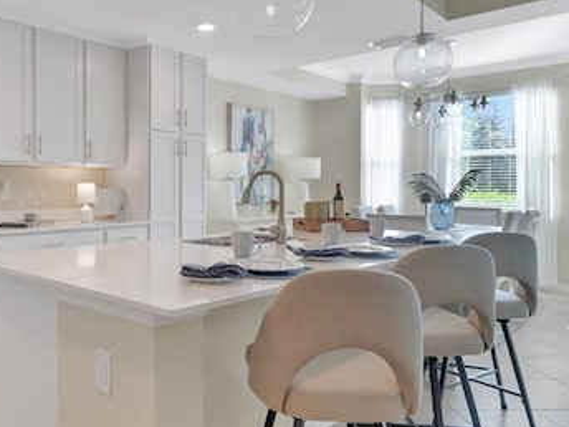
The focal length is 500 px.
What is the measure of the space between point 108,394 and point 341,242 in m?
1.47

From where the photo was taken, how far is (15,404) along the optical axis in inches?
67.5

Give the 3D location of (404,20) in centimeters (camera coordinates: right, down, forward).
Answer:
(88, -148, 410)

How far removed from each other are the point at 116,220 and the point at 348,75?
13.9 feet

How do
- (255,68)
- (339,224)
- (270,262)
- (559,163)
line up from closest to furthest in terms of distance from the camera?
(270,262), (339,224), (255,68), (559,163)

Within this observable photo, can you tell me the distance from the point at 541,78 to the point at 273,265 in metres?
6.05

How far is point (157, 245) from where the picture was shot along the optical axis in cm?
239

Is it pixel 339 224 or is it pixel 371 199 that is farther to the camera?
pixel 371 199

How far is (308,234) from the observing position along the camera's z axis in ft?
9.28

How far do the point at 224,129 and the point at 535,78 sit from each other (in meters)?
3.79

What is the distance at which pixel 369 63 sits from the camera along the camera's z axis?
21.7 ft

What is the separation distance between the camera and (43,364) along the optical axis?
1.58 meters

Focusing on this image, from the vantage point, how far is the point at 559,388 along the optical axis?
11.3 feet

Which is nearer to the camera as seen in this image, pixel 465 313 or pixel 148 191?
pixel 465 313

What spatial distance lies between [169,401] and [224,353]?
0.71 metres

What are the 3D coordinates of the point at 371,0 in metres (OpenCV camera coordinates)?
(0.56, -1.46, 3.61)

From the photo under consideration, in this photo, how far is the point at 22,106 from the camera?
3560 millimetres

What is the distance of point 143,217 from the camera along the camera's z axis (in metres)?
4.31

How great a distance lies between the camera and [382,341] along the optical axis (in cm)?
140

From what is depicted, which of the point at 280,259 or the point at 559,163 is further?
the point at 559,163

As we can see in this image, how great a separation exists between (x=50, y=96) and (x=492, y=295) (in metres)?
3.35

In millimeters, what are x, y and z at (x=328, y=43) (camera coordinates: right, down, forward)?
(360, -1525, 4670)

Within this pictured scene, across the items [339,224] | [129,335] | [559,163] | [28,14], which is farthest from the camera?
[559,163]
